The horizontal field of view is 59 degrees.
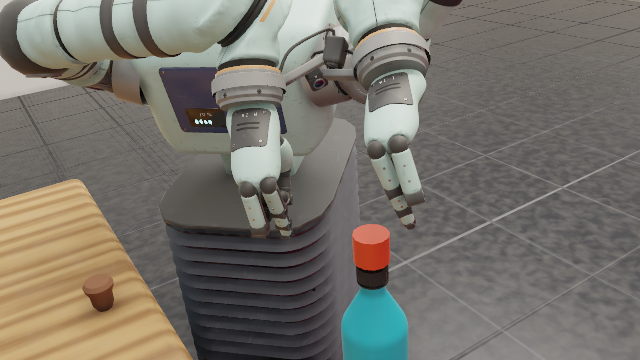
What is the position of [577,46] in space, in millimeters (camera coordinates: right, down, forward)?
(2021, -1048, 4459)

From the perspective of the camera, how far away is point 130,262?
3.039ft

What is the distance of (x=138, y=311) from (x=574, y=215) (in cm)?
197.6

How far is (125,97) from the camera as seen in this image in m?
0.942

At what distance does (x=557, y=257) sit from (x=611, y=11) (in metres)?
4.317

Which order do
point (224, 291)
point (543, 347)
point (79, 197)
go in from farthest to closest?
point (543, 347) → point (79, 197) → point (224, 291)

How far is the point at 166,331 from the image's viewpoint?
76.4cm

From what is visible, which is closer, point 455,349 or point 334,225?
point 334,225

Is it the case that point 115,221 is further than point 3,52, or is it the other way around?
point 115,221

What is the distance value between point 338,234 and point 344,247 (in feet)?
0.250

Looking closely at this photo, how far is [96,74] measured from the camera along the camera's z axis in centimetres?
87.7

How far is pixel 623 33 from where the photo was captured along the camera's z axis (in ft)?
15.419

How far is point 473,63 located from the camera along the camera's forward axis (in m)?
4.260

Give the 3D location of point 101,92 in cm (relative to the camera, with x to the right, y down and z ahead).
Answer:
(-165.3, -66.2, 429.7)

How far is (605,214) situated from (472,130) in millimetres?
996

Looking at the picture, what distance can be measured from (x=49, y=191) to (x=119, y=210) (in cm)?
150.4

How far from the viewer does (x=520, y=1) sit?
20.210 feet

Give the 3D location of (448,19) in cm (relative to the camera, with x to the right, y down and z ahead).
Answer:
(127.5, -159.3, 563.8)

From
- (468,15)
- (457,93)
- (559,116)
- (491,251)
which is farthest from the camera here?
(468,15)

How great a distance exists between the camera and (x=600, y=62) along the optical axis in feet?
13.307

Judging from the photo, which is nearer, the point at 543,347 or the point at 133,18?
the point at 133,18

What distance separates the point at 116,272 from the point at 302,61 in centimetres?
43.8

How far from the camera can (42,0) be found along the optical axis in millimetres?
585
